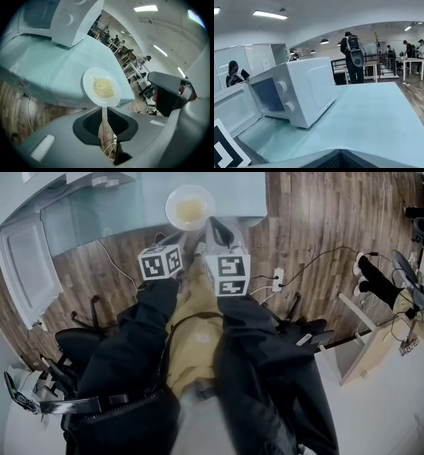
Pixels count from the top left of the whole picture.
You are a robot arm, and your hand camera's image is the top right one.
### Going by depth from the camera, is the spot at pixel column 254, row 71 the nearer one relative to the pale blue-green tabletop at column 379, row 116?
No.

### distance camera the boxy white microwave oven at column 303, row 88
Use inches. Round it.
13 in.

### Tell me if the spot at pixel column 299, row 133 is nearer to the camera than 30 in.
Yes.

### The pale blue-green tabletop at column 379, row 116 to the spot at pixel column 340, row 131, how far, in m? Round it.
0.16 m.

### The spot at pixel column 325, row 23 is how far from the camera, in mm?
3826 mm.

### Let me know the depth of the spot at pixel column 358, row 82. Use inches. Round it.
97 in.

